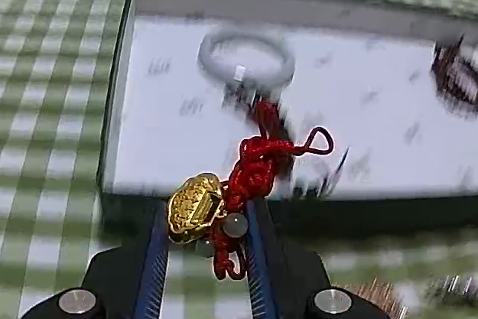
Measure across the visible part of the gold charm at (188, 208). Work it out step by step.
Actual size: about 1.5 cm
Endpoints: (166, 208), (221, 208)
Size in pixels = 221 - 166 = 55 px
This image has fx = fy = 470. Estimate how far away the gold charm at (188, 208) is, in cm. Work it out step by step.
Depth = focal length * actual size / size in pixels = 470 * 1.5 / 55 = 12.8 cm
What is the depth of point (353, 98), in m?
0.32
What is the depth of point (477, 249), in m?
0.23
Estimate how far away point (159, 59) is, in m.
0.33
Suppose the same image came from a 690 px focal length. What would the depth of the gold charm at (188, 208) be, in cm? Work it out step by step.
Depth = focal length * actual size / size in pixels = 690 * 1.5 / 55 = 18.8 cm
